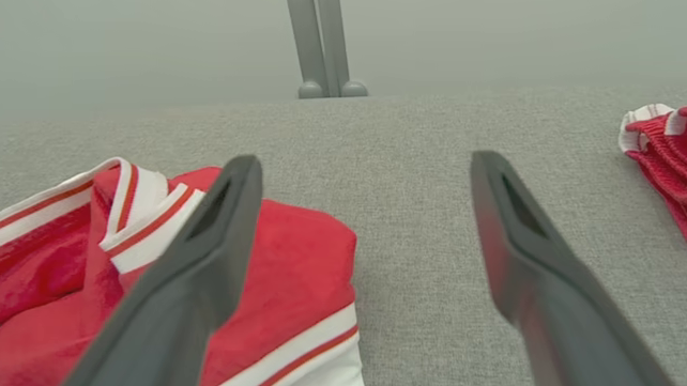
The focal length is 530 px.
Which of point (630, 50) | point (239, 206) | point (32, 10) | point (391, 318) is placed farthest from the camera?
point (32, 10)

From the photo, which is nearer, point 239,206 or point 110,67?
point 239,206

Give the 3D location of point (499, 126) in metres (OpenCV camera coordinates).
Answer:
(0.125, -0.053, 0.420)

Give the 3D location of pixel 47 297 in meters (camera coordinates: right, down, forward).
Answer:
(-0.155, 0.055, 0.284)

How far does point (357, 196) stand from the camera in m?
0.363

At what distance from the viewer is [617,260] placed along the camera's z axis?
29.6cm

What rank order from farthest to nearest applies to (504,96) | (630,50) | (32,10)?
(32,10) → (630,50) → (504,96)

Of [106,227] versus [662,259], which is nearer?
[106,227]

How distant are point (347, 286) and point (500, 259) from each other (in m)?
0.169

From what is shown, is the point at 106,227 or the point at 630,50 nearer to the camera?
the point at 106,227

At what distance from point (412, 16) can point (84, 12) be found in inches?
19.76

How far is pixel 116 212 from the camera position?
9.23 inches

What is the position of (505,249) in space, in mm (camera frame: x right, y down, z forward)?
(26, 9, 87)

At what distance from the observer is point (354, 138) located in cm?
42.5

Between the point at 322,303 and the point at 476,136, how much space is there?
22.1 centimetres

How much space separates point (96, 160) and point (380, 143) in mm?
238

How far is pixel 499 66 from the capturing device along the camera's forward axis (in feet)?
2.436

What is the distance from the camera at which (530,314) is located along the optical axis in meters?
0.081

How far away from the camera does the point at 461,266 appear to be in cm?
30.4

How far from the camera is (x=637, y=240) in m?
0.306

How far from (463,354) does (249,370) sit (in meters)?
0.104

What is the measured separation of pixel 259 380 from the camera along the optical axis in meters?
0.227
